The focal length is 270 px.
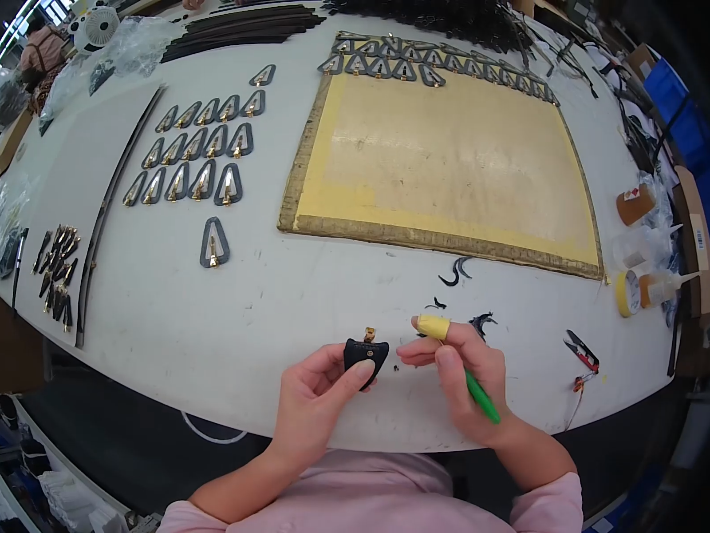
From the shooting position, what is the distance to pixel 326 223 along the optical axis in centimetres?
31.2

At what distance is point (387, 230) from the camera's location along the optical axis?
0.31m

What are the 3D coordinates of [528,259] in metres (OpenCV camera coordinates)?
(0.234, -0.009, 0.314)

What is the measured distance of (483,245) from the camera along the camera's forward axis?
12.34 inches

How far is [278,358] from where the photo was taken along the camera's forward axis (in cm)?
28.0

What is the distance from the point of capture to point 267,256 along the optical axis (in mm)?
311

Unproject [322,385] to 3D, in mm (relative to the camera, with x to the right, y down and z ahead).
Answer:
(-30, 115, 247)

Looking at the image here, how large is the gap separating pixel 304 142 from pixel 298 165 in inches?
1.54

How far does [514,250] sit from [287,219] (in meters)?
0.29

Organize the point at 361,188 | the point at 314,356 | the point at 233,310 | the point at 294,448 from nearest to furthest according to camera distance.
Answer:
the point at 294,448 < the point at 314,356 < the point at 233,310 < the point at 361,188

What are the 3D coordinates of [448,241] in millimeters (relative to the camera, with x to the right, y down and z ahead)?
(113, -30, 314)

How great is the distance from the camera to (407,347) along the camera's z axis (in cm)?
24.3

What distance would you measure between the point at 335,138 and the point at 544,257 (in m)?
0.33

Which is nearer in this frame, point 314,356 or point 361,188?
point 314,356

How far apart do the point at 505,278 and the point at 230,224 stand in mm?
357

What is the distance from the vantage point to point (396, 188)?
326mm

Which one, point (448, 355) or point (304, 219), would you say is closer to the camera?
point (448, 355)

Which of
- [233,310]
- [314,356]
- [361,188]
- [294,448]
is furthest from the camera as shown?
[361,188]

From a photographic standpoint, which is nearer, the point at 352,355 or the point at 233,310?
the point at 352,355

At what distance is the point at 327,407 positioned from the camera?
204 mm

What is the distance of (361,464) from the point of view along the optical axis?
1.023ft

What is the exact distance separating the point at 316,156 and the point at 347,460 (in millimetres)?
417

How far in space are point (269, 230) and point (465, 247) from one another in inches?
9.42
